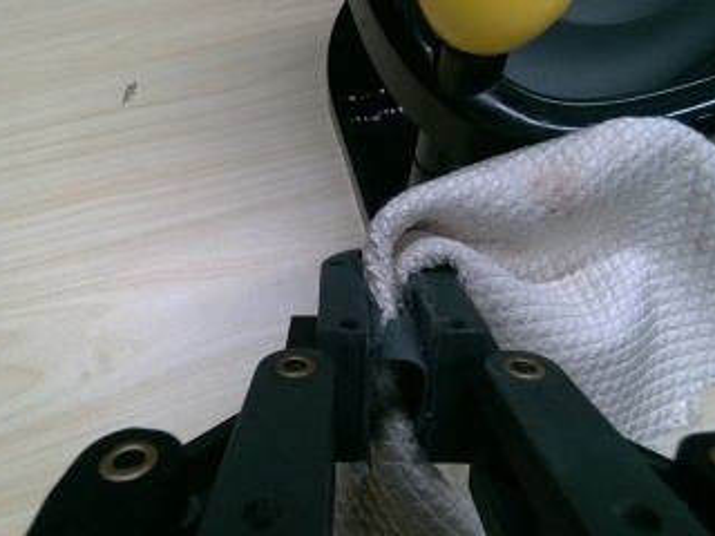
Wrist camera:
Q: How far is the surface at [12, 231] from where the picture was taken? I need it in millimetres. Roughly is fine.
A: roughly 214mm
Q: How far away from the viewer does the surface at [139, 380] sit? I need it in millimetres. Roughly is fine.
A: roughly 186mm
Q: Out of the surface at [220, 23] and the surface at [97, 387], which is closer in?
A: the surface at [97, 387]
Q: From this vantage point, how far off is the surface at [48, 383]? I need it in millimetres. Roughly is fine.
A: roughly 185mm
Q: What's the z-distance of the surface at [512, 41] from the camera? I need it in millimetres. Roughly is fine.
A: roughly 98mm
Q: Distance, the surface at [12, 231] to the surface at [220, 23]? I need it in millimetres. Roughly is fine.
A: roughly 162mm
